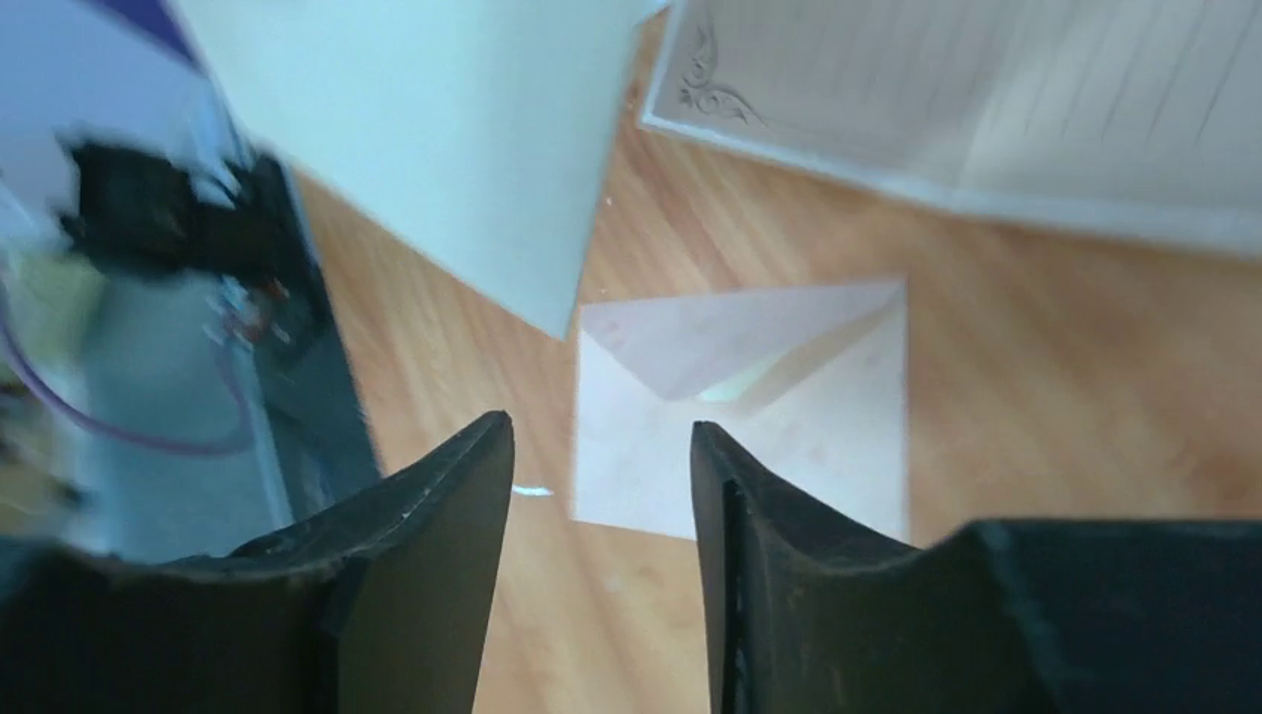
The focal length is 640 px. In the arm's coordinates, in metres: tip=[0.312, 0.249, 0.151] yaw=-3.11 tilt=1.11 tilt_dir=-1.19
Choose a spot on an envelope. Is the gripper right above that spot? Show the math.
Envelope: at (777, 363)
Where the gripper would land: (804, 430)
Gap right in the picture ≈ -0.011 m
Gap up in the picture ≈ 0.028 m
Picture right, in the arm's axes = (cos(yaw), sin(yaw)) = (cos(-3.11), sin(-3.11)) = (-1.000, -0.032)
Picture up, in the arm's axes = (-sin(yaw), cos(yaw)) = (0.032, -1.000)
Move = gap right × picture right + gap up × picture up = -0.011 × (-1.000, -0.032) + 0.028 × (0.032, -1.000) = (0.012, -0.028) m
Goal = tip + move = (0.312, 0.249) + (0.012, -0.028) = (0.324, 0.221) m
Distance to move = √(0.012² + (-0.028)²) = 0.030 m
Lined up (within 0.02 m)? 0.030 ≥ 0.02, so no
